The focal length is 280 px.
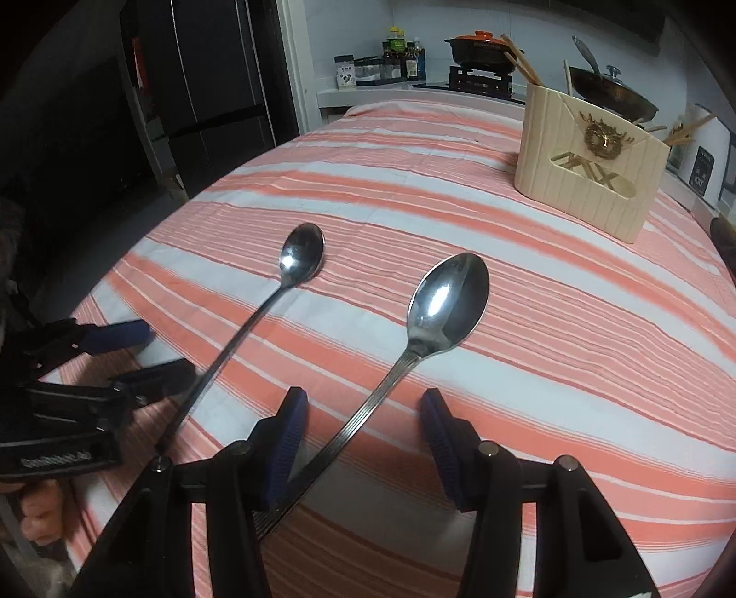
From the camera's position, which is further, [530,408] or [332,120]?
[332,120]

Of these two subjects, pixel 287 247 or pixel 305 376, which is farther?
pixel 287 247

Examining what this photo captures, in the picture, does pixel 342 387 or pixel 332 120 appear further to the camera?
pixel 332 120

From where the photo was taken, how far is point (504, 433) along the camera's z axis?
11.2 centimetres

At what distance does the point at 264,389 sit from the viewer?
0.138 m

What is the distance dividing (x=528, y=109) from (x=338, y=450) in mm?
325

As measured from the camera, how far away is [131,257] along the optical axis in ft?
0.821

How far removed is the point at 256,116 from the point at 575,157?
0.881 m

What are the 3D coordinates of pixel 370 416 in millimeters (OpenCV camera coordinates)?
(4, 45, 125)

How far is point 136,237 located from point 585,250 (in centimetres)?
278.9

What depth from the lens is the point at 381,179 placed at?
27.3 centimetres

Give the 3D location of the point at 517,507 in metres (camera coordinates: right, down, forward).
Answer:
(0.038, 0.046, 0.050)

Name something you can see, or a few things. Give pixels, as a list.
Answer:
- holder (594, 161)

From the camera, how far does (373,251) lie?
19.8 cm

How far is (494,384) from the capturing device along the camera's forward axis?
5.03 inches

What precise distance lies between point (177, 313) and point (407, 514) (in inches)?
7.77

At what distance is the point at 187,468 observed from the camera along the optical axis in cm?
6.8

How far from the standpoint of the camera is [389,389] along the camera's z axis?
0.133m
